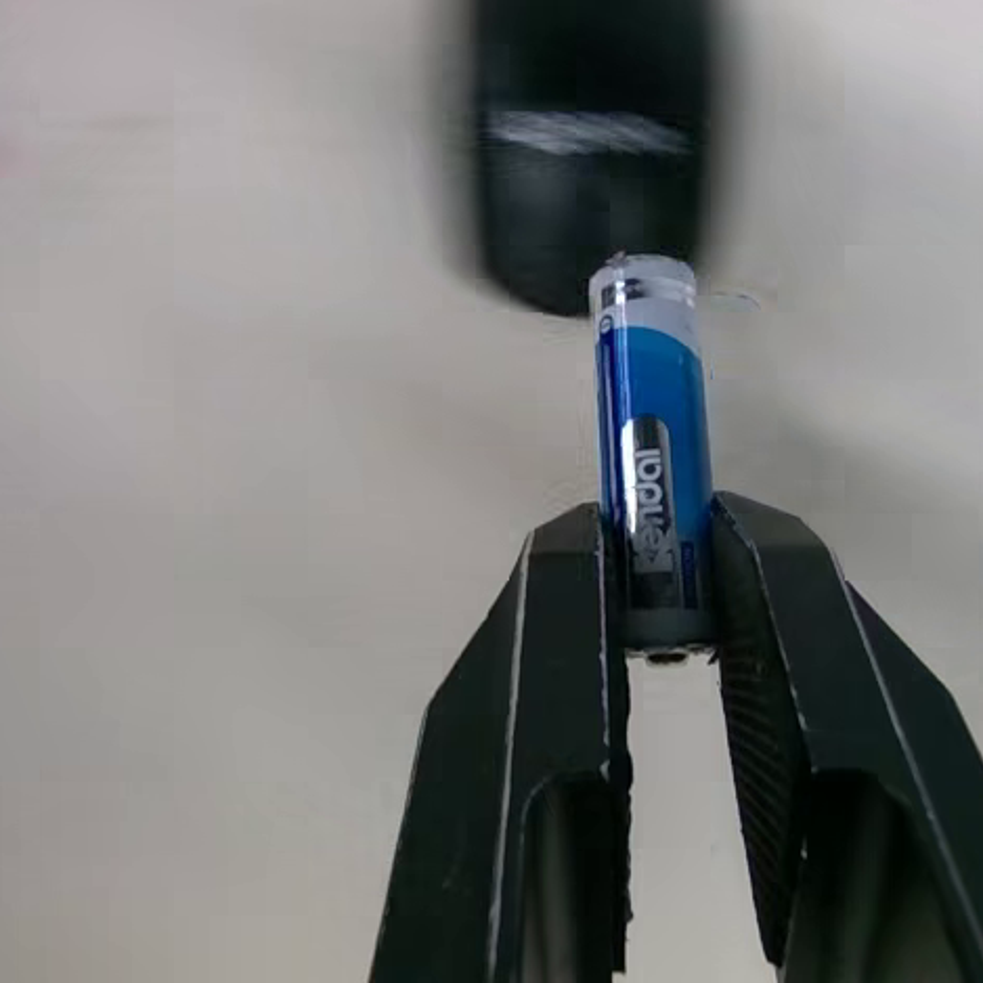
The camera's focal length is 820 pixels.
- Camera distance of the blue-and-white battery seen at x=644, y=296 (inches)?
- 4.0 in
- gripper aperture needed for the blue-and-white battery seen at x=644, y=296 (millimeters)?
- 12 mm
